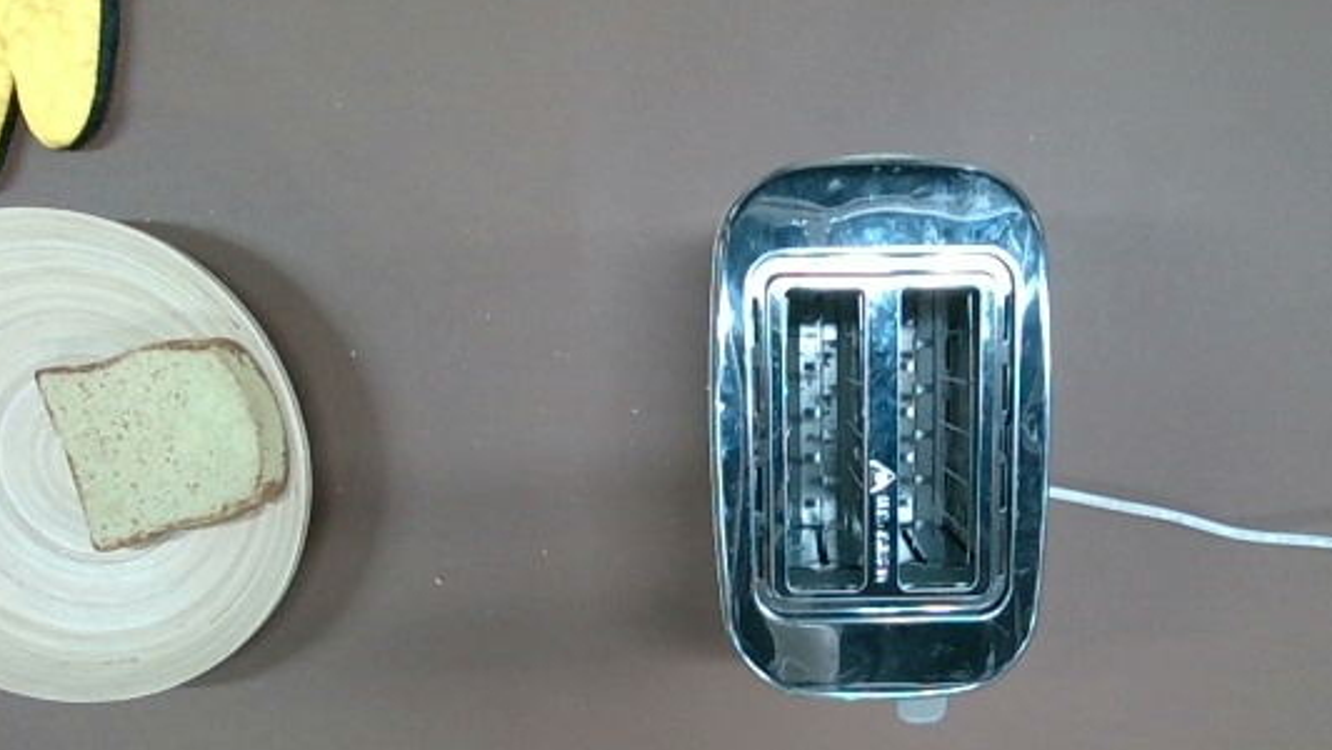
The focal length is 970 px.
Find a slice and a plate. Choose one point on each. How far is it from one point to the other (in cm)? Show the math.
Slice: pixel (171, 428), depth ≈ 58.2 cm
Plate: pixel (93, 626), depth ≈ 61.7 cm
Gap in the image plane ≈ 14.5 cm
Depth gap = 61.7 - 58.2 = 3.5 cm
Straight-line distance = sqrt(gap in the image plane^2 + depth gap^2) = sqrt(14.5^2 + 3.5^2) = 14.9 cm
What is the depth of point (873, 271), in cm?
42.7
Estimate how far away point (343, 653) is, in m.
0.645
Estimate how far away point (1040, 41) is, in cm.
58.4
